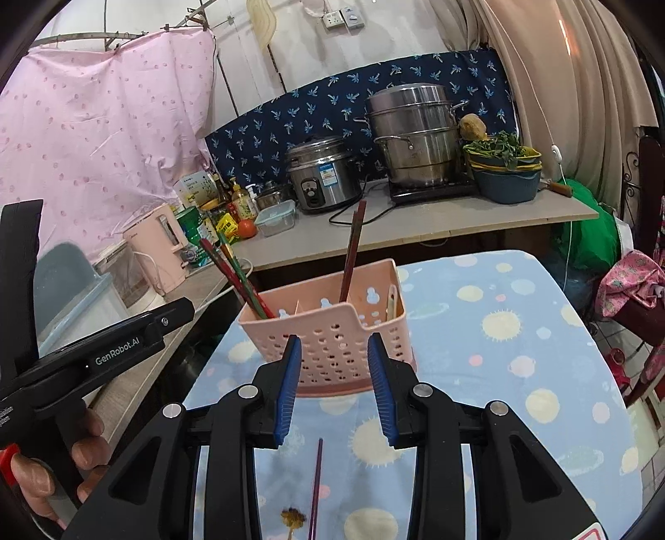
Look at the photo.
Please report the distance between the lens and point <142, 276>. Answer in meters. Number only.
0.621
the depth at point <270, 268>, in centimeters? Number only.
69.1
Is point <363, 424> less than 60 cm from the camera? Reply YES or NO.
YES
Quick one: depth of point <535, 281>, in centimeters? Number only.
36.2
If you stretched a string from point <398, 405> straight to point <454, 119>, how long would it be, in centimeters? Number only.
82.8
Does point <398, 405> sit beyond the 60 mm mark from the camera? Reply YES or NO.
YES
